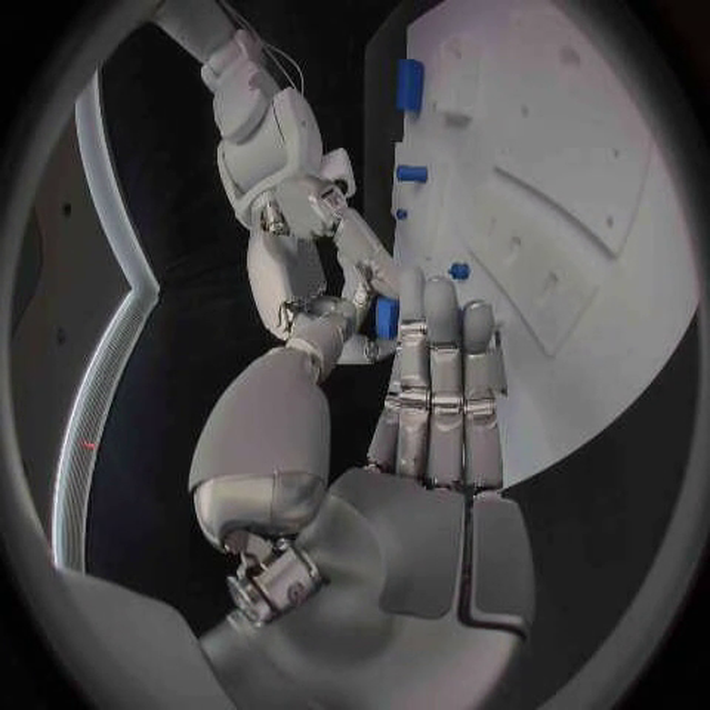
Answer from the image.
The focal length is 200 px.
Looking at pixel (496, 173) and pixel (454, 237), what sits nearer the lens is pixel (496, 173).
The straight-line distance between pixel (447, 259) and pixel (493, 166) is 0.10 meters.
From the lens, pixel (530, 404) is about 0.12 meters away.
As the crow flies, pixel (255, 342) to pixel (496, 173) is 1.08 meters.
From the camera's viewpoint, the farther of pixel (493, 166) and pixel (447, 259) is pixel (447, 259).
